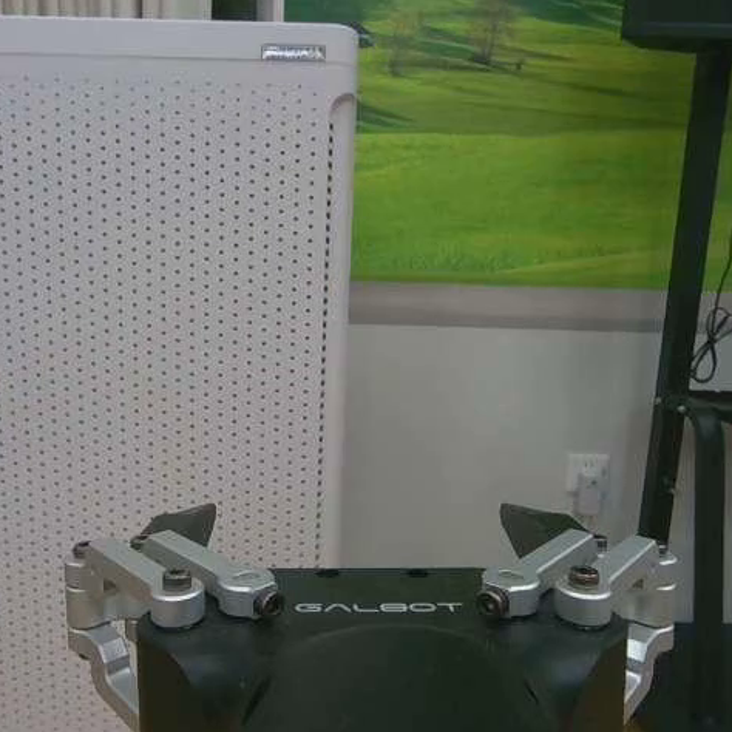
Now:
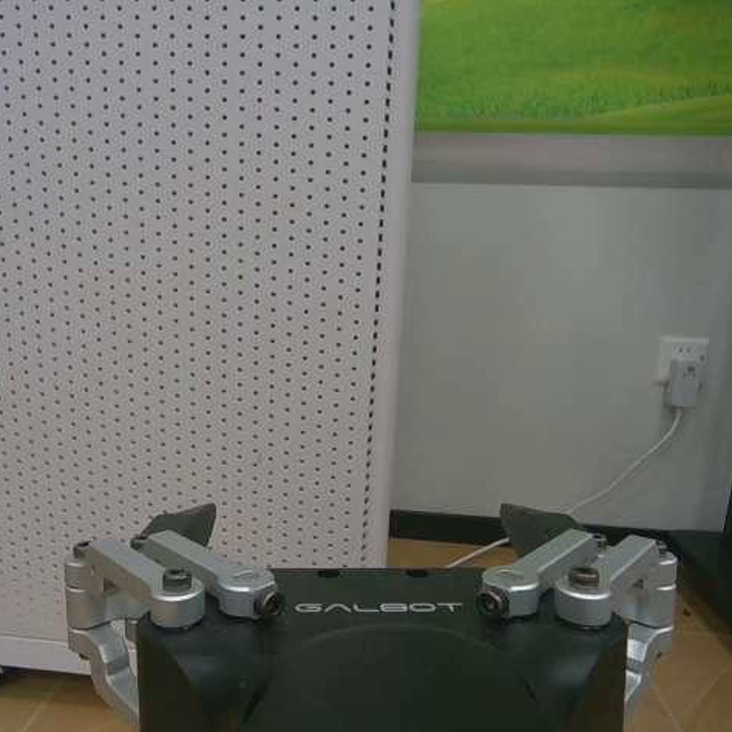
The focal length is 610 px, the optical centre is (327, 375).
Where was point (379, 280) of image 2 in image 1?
[320, 472]
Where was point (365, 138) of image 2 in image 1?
[306, 364]
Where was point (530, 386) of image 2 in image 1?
[459, 496]
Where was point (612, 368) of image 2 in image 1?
[528, 479]
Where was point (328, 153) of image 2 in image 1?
[277, 375]
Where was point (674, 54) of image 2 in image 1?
[566, 223]
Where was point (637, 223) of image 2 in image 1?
[543, 358]
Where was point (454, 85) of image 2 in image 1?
[386, 244]
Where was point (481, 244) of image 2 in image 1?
[412, 376]
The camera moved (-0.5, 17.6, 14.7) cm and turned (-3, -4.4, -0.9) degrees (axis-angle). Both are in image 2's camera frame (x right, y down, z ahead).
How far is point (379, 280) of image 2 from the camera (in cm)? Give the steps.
Match in image 1: (320, 472)
Lens distortion: small
Corrected for the turn = (320, 472) rotated by (3, 4.4, 0.9) degrees = (366, 440)
Parallax in y = 440 - 280 = 160 px
Pixels from centre = 440 - 375 = 65 px
Depth = (focal length * move down - pixels from centre * move ahead) / parallax = (610 * 17.6 - 65 * 14.7) / 160 = (10736 - 955.5) / 160 = 9780.5 / 160 = 61.1 cm
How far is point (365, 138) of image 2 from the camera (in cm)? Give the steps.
Match in image 1: (306, 364)
Lens distortion: small
Corrected for the turn = (306, 364) rotated by (3, 4.4, 0.9) degrees = (353, 332)
Parallax in y = 332 - 138 = 194 px
Pixels from centre = 332 - 375 = -43 px
Depth = (focal length * move down - pixels from centre * move ahead) / parallax = (610 * 17.6 - (-43) * 14.7) / 194 = (10736 - (-632.1)) / 194 = 11368.1 / 194 = 58.6 cm
